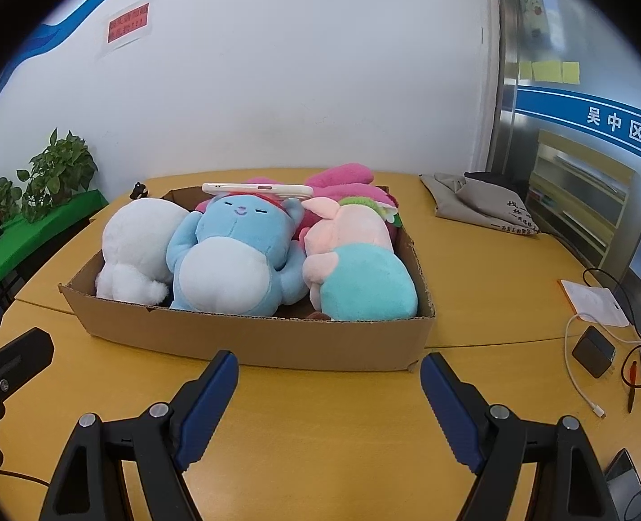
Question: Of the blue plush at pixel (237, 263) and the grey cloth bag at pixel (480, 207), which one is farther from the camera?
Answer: The grey cloth bag

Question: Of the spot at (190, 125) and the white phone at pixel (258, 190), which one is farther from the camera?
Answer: The spot at (190, 125)

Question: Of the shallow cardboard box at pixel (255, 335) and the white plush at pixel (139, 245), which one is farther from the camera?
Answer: The white plush

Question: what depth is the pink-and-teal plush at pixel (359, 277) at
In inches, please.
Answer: 9.4 in

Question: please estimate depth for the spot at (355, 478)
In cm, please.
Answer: 17.2 cm

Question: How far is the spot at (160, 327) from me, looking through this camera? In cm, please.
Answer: 23.5 cm

